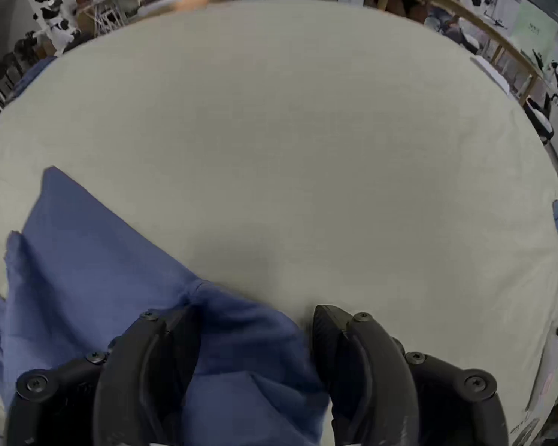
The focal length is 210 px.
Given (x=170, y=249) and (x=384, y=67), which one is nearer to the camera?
(x=170, y=249)

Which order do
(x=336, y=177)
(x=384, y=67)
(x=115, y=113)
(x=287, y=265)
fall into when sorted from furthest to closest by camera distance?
(x=384, y=67)
(x=115, y=113)
(x=336, y=177)
(x=287, y=265)

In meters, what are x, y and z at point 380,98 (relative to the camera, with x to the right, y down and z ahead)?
(0.103, -0.119, 0.172)

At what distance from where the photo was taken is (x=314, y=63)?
0.19 m

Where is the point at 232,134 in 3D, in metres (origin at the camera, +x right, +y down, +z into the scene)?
(-0.034, -0.067, 0.148)

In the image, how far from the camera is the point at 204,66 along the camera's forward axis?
188 millimetres

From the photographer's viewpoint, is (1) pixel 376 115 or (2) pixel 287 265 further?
(1) pixel 376 115

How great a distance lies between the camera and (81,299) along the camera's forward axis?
0.456 feet

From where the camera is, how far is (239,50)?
0.20 metres

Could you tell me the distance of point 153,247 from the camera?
0.382 ft

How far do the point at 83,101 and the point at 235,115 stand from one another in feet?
0.83

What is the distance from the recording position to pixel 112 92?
0.587 feet

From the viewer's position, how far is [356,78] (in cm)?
18.4

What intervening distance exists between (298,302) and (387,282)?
54 mm

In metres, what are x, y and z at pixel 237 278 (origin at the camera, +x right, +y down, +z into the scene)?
(-0.022, 0.030, 0.111)

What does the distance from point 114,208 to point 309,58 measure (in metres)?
0.25

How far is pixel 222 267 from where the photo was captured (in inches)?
4.45

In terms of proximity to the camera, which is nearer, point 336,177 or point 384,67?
point 336,177

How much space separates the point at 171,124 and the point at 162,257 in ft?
0.37

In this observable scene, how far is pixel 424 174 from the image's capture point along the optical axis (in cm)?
14.1

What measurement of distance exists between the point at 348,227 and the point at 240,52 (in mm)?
234

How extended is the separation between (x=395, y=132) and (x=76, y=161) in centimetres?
30.1

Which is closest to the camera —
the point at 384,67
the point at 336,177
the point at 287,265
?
the point at 287,265
